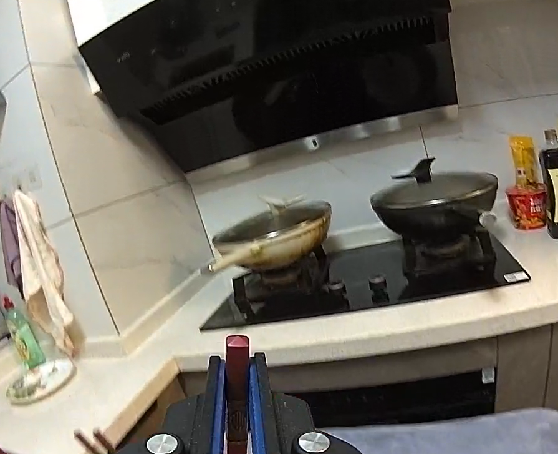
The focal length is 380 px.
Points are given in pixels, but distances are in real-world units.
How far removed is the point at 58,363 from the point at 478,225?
1107 millimetres

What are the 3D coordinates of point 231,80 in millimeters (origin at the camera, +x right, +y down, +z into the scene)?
(-119, -396, 988)

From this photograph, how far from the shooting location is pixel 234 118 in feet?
3.592

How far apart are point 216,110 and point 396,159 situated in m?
0.556

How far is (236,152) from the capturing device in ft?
3.887

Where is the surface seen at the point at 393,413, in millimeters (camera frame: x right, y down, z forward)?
(248, 377, 712)

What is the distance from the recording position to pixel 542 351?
1.956 ft

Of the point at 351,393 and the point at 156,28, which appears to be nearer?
the point at 351,393

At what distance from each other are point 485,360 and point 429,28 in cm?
75.1

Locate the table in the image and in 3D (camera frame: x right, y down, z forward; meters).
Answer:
(516, 453), at (0.317, 0.273, 0.363)

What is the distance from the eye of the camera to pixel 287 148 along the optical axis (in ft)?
3.822

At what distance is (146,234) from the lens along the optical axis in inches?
40.82

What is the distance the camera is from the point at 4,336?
93.9 cm

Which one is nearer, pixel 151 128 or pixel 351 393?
pixel 351 393

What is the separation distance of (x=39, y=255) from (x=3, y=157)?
0.947ft

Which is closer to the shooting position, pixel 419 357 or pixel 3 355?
pixel 419 357

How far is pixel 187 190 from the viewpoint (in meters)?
1.312

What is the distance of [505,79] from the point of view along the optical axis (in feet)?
3.247
